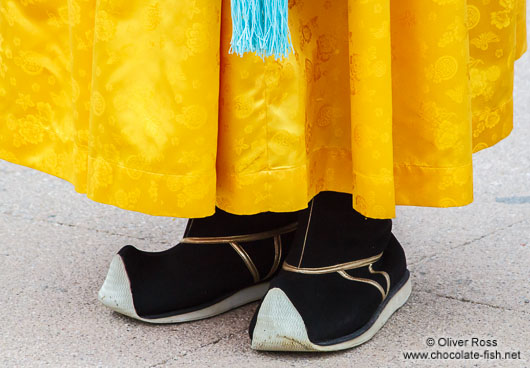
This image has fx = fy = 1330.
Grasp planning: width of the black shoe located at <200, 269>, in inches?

4.7

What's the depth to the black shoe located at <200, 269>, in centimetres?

165.2

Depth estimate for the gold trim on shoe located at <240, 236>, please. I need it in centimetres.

167.1

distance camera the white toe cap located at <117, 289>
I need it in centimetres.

162.2

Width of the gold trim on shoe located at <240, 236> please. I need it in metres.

0.008

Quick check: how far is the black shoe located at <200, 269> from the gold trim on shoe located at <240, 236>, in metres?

0.066

